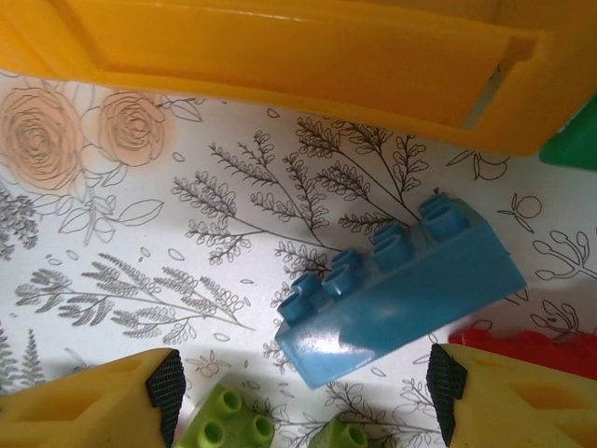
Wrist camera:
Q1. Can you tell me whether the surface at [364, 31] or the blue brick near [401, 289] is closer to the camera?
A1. That's the surface at [364, 31].

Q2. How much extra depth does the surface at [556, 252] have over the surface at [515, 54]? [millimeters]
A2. Just about 49 mm.

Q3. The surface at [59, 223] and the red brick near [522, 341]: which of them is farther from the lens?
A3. That would be the surface at [59, 223].

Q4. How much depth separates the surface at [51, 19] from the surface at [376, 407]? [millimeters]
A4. Around 58 mm, I think.

